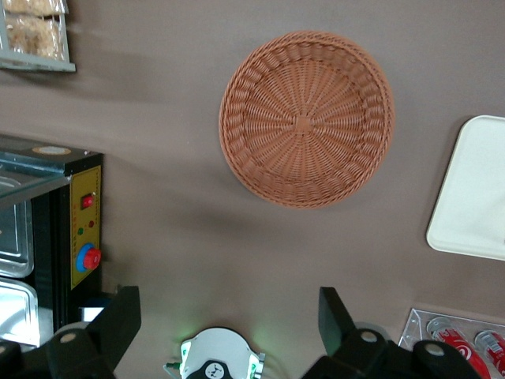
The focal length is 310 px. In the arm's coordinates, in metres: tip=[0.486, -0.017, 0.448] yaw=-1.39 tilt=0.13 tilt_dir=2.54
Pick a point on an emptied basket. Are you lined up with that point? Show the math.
Emptied basket: at (308, 112)
Spot straight below the gripper: (267, 163)
Error right in the picture ≈ 0.073 m
Error up in the picture ≈ 0.092 m
Picture right, in the arm's axes = (cos(yaw), sin(yaw)) = (cos(-1.39), sin(-1.39)) = (0.180, -0.984)
Picture up, in the arm's axes = (-sin(yaw), cos(yaw)) = (0.984, 0.180)
Move = error right · picture right + error up · picture up = 0.073 · (0.180, -0.984) + 0.092 · (0.984, 0.180) = (0.104, -0.055) m
Goal = tip + move = (0.486, -0.017) + (0.104, -0.055) = (0.590, -0.072) m
Length of the move = √(0.104² + (-0.055)²) = 0.118 m
Lined up (within 0.02 m)? 0.118 ≥ 0.02, so no
